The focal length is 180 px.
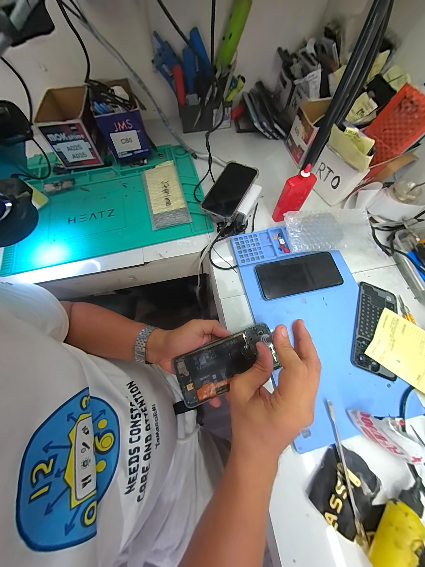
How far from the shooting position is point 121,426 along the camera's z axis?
0.940 feet

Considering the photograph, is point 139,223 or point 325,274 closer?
point 325,274

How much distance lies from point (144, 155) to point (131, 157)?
0.035 metres

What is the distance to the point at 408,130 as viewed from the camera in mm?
353

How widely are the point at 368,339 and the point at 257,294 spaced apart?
0.686ft

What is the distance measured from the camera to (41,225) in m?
0.422

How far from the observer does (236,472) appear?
0.201 meters

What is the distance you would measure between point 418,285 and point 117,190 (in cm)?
68.8

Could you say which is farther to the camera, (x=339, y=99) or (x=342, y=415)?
(x=342, y=415)

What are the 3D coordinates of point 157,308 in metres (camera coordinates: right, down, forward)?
(-0.208, 0.094, 0.698)

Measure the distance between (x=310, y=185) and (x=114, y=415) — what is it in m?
0.525

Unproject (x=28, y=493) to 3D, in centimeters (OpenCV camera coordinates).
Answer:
(-16.9, 19.3, 17.0)

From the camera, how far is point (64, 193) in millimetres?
457

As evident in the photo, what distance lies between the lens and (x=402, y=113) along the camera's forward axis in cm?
35.0

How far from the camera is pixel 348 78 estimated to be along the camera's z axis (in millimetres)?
246

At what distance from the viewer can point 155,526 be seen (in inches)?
13.55

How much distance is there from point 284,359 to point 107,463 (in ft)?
0.925

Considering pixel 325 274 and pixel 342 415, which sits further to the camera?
pixel 325 274

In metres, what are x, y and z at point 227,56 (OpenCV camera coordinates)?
(0.037, -0.540, 0.440)

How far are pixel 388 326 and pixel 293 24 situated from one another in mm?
707

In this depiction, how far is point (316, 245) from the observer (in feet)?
1.153
